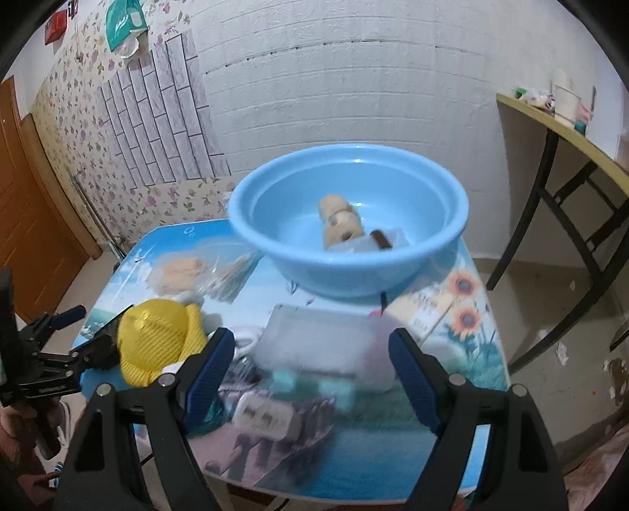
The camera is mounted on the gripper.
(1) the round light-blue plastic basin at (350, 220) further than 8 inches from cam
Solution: yes
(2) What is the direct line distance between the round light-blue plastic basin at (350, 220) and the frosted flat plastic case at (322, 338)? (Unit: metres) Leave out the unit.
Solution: 0.138
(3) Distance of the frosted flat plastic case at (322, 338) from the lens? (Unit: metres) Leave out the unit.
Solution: 0.187
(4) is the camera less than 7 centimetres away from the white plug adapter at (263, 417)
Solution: no
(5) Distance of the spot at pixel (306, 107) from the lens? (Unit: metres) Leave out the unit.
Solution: 0.586
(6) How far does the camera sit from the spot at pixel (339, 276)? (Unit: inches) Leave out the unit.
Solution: 8.1
